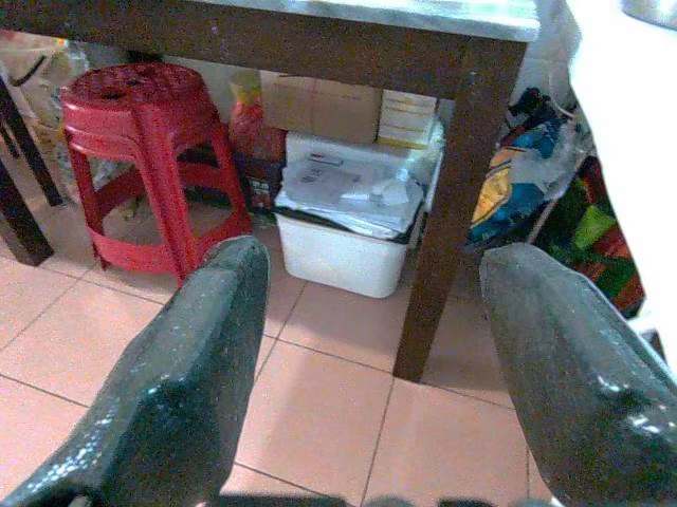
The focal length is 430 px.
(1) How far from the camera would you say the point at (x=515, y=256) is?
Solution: 89mm
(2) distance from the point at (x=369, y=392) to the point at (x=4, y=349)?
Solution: 803mm
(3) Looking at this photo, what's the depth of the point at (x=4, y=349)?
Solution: 941mm
